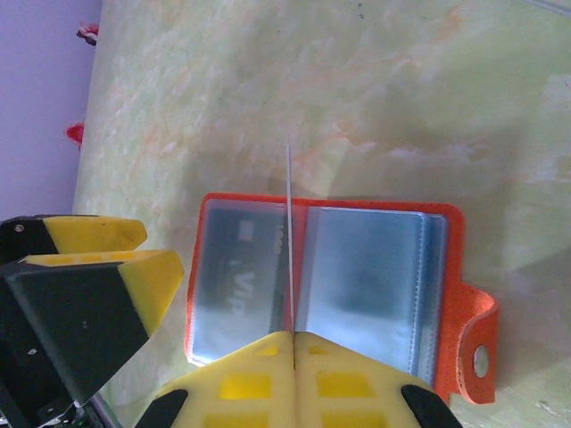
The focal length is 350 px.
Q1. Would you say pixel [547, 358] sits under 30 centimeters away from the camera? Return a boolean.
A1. True

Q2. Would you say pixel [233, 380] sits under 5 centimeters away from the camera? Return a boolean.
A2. False

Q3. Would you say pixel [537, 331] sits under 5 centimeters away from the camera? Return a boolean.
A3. False

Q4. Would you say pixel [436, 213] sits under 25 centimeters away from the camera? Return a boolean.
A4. True

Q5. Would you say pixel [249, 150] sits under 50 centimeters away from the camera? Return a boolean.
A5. True

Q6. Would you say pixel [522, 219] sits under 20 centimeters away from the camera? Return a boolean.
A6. True

